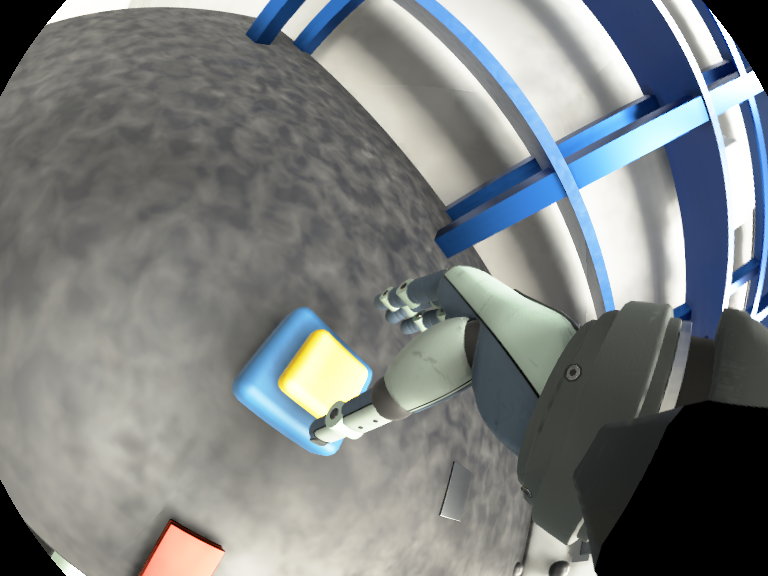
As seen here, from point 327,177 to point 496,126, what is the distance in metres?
0.643

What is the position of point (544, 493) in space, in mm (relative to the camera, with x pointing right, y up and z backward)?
(31, -39, -31)

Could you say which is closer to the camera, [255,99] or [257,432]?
[257,432]

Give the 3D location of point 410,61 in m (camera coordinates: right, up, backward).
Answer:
(0.089, 0.759, -0.629)

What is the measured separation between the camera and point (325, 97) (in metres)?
0.529

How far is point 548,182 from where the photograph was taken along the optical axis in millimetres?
434

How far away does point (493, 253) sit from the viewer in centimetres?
95.8

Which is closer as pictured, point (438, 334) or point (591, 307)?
point (438, 334)

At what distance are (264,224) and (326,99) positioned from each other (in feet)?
1.561

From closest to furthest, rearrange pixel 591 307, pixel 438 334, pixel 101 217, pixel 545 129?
1. pixel 438 334
2. pixel 101 217
3. pixel 545 129
4. pixel 591 307

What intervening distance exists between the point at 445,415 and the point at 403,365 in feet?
1.205

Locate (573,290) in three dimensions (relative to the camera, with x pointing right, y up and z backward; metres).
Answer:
(0.814, -0.011, -0.904)

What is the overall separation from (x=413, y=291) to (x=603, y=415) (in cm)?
11.8

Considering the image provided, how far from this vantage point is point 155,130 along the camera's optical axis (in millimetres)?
188

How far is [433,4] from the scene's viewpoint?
0.903 feet

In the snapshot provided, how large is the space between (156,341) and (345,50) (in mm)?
1035

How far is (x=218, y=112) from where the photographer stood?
0.889 ft

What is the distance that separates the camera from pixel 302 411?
0.560 ft

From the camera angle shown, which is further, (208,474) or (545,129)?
(545,129)

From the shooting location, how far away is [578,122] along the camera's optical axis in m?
0.553

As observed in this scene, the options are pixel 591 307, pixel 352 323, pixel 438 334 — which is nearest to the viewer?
pixel 438 334

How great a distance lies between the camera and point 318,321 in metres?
0.216

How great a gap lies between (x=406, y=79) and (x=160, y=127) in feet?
2.571
